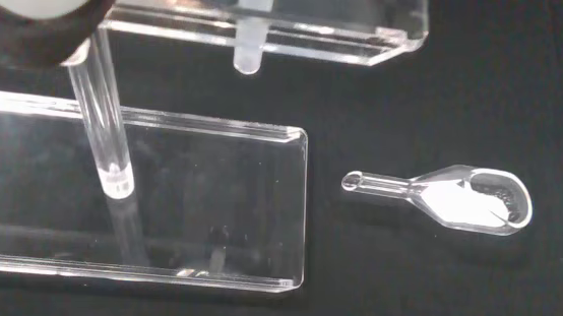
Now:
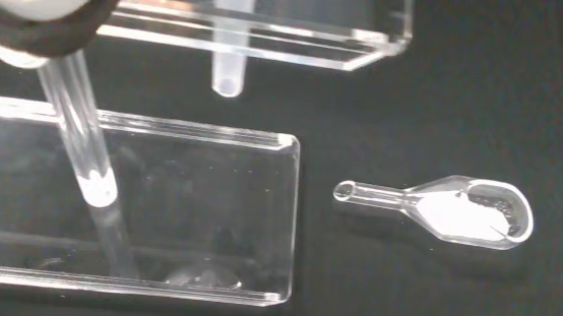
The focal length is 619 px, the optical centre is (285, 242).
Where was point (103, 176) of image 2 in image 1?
[122, 168]
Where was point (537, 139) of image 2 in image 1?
[534, 129]
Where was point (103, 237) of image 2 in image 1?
[118, 229]
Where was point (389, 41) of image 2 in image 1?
[408, 37]
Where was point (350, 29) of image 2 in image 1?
[372, 28]
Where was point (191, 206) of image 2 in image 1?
[204, 198]
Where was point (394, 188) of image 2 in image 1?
[400, 178]
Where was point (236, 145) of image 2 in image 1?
[246, 138]
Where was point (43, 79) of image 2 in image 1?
[72, 76]
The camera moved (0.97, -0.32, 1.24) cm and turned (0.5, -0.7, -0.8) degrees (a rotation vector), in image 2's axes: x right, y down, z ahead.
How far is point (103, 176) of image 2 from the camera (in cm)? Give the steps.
In image 1: (122, 168)
Lens distortion: small
Corrected for the turn = (122, 168) rotated by (-0.5, 0.7, 0.8) degrees = (131, 171)
Parallax in x = 131 - 103 = 28 px
Pixels from centre = 131 - 285 = -154 px
Depth = (focal length * move right - pixels from centre * move ahead) / parallax = (619 * 0.97 - (-154) * 1.24) / 28 = (600.43 - (-190.96)) / 28 = 791.39 / 28 = 28.3 cm
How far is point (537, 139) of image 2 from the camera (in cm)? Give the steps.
In image 1: (534, 129)
Lens distortion: small
Corrected for the turn = (534, 129) rotated by (-0.5, 0.7, 0.8) degrees = (544, 138)
Parallax in x = 544 - 537 = 7 px, too small to triangulate
Depth ~ 36.8 cm
